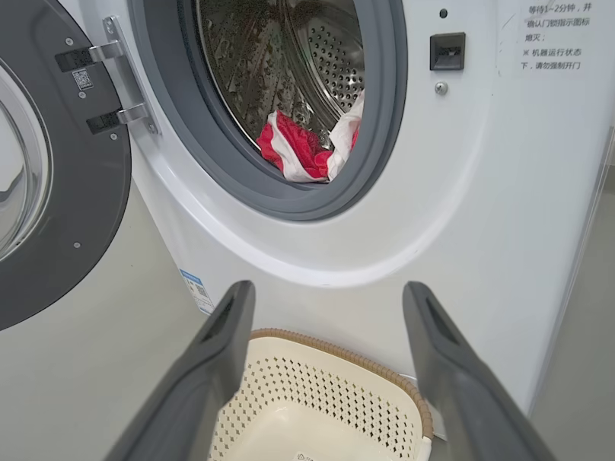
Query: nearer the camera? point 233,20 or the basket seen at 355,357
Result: basket seen at 355,357
